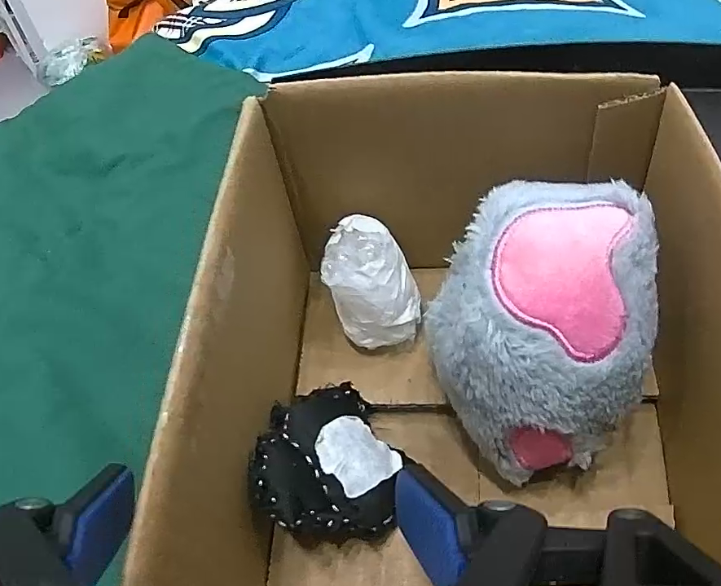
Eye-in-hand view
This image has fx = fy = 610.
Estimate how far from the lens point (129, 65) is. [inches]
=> 17.5 inches
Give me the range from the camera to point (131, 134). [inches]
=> 14.9 inches
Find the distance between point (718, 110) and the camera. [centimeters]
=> 30.5 centimeters
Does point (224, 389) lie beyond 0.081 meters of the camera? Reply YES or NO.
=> YES
